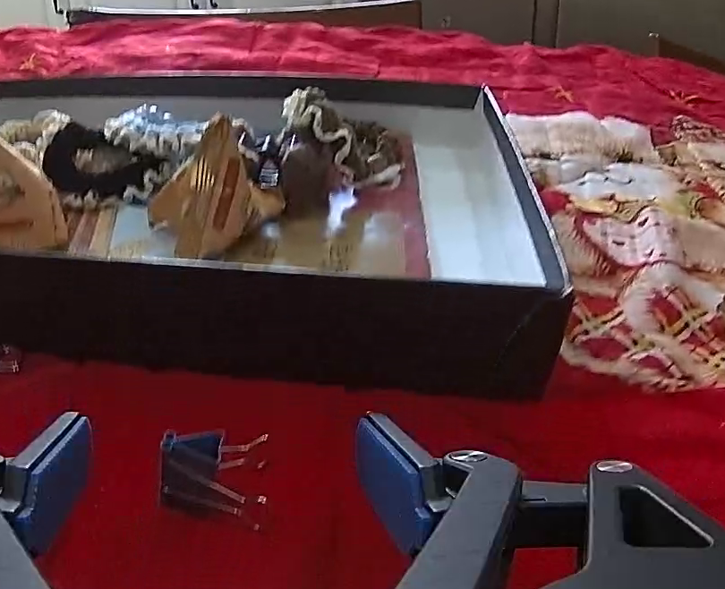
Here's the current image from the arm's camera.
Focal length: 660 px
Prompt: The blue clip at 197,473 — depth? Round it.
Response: 17cm

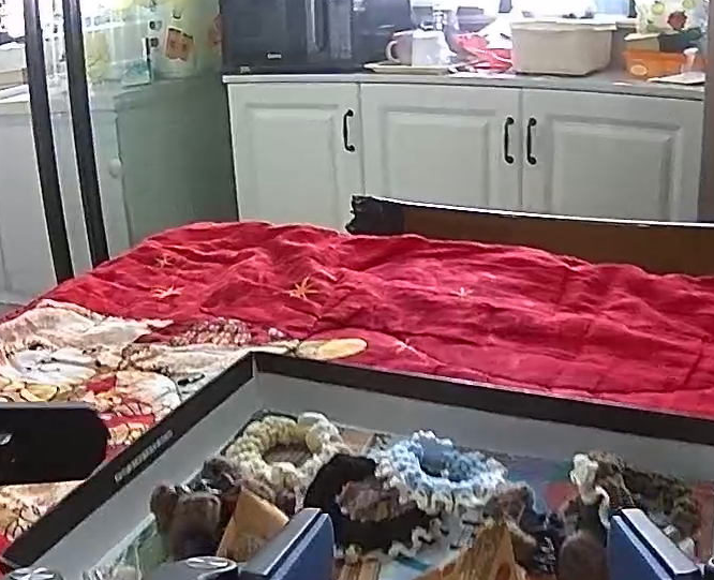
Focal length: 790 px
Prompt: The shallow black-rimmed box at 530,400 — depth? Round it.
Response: 41cm

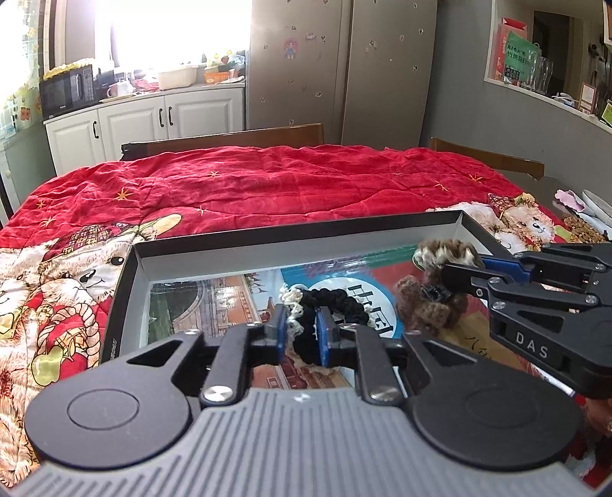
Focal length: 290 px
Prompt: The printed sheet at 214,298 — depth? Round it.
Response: 20cm

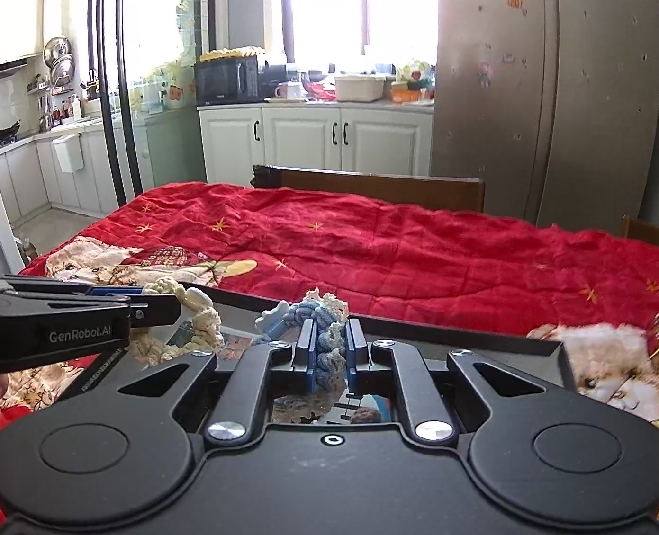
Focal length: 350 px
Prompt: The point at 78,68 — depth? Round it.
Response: 252cm

